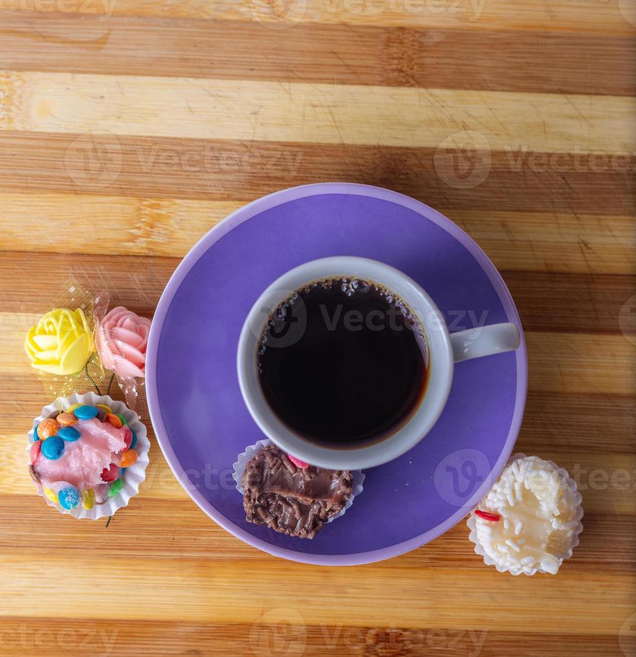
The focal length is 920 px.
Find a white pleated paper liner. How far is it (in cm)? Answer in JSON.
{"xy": [264, 444], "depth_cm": 28.4}
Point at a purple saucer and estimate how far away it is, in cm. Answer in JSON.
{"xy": [221, 408], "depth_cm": 28.1}
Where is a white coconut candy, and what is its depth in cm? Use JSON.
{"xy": [528, 518], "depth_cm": 30.3}
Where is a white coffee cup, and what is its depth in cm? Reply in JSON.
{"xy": [435, 344], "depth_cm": 25.9}
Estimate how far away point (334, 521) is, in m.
0.284
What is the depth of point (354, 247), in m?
0.278
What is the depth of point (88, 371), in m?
0.315
